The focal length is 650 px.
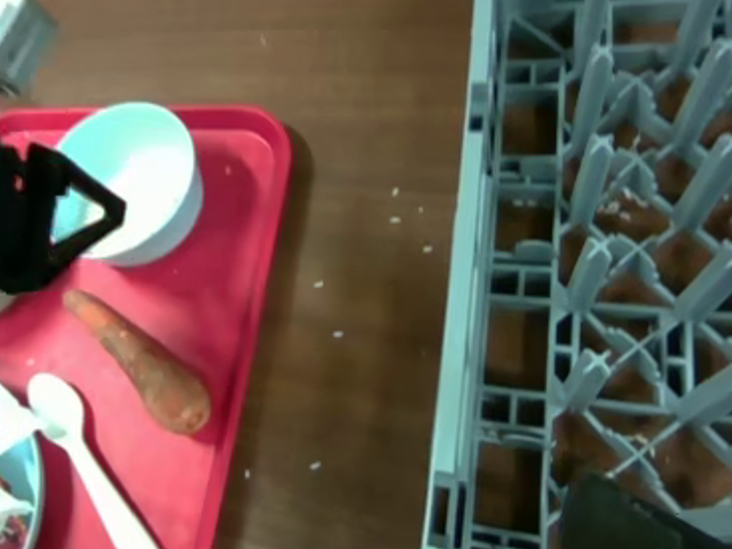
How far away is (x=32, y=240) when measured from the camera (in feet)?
0.879

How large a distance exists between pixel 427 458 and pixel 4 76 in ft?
0.954

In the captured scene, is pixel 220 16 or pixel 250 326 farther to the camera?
pixel 220 16

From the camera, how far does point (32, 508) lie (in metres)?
0.369

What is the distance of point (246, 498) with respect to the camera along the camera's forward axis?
37.5cm

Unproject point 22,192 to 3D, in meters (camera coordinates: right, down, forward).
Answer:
(-0.150, -0.036, 0.263)

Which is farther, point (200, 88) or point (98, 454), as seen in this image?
point (200, 88)

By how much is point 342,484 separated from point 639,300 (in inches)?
7.48

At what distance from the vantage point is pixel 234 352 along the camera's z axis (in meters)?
0.408

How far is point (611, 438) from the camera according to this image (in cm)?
33.7

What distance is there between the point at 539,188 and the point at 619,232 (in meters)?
0.050

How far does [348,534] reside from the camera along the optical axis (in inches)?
14.23

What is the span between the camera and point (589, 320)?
0.367m

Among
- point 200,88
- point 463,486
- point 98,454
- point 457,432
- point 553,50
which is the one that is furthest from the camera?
point 200,88

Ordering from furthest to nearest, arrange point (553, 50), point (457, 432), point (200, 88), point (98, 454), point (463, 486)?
point (200, 88) > point (553, 50) > point (98, 454) > point (463, 486) > point (457, 432)

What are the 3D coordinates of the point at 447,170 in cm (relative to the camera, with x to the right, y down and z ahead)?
(5.1, -6.7, 43.4)

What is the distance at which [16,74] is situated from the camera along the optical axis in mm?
271

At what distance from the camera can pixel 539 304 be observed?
0.375 meters

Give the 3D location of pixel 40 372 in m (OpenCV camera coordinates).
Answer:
(-0.227, 0.069, 0.423)

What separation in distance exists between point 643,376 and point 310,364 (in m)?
0.179

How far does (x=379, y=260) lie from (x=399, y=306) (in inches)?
1.32

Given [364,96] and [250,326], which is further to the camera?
[364,96]

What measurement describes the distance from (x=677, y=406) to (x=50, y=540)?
36.2 centimetres
